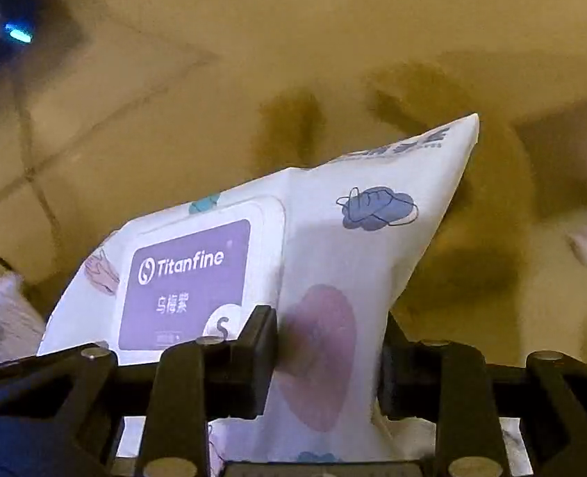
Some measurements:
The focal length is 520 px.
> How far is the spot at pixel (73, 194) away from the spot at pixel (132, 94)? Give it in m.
approximately 0.147 m
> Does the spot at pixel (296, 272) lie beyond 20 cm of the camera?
no
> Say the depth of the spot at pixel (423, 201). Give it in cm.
approximately 12.7 cm
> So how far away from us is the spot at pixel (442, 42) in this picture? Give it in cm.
approximately 27.7 cm
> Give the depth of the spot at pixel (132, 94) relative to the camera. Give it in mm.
approximately 368 mm
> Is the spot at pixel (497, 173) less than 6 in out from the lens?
no
